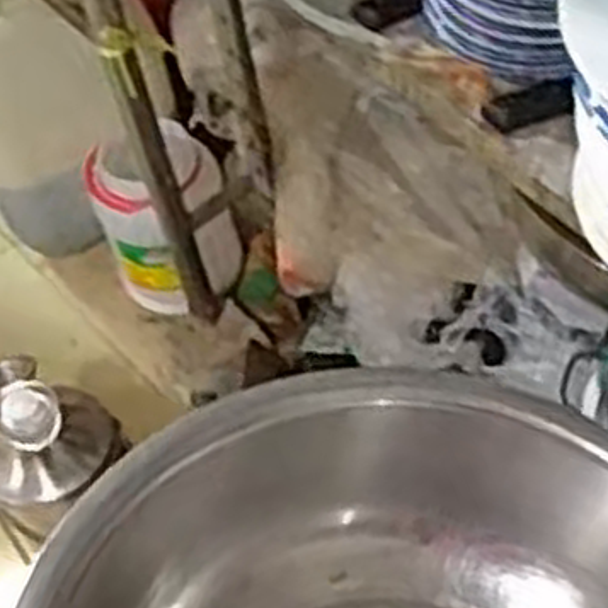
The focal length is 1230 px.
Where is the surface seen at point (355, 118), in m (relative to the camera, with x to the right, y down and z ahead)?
(0.068, -0.246, 1.632)

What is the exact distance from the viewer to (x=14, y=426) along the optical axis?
1403 millimetres

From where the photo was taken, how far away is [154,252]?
183.9 cm

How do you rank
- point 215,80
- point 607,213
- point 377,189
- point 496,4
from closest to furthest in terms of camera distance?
1. point 607,213
2. point 496,4
3. point 377,189
4. point 215,80

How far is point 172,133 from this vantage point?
1.764 metres

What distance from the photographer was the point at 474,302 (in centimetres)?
145.3

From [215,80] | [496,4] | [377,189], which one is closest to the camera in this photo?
[496,4]

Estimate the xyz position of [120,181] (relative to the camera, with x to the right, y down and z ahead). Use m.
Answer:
(-0.262, -0.177, 1.822)

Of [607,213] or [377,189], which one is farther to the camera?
[377,189]

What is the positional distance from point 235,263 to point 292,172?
0.388 meters

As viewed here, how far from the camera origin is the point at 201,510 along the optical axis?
0.600 m

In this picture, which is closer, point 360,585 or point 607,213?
point 360,585

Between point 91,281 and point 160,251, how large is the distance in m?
0.281

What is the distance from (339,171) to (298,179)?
0.058 metres

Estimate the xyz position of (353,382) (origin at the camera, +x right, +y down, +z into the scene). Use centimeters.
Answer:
(2.6, 4.1, 64.6)

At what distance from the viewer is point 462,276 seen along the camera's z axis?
4.872 ft

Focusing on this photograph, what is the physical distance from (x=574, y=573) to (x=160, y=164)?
1062 millimetres

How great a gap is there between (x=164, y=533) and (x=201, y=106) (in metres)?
1.393

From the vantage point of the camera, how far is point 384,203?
5.100 ft

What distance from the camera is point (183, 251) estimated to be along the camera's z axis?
5.679ft

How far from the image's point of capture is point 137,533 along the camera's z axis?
58.1cm

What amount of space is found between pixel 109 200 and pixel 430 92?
31.34 inches
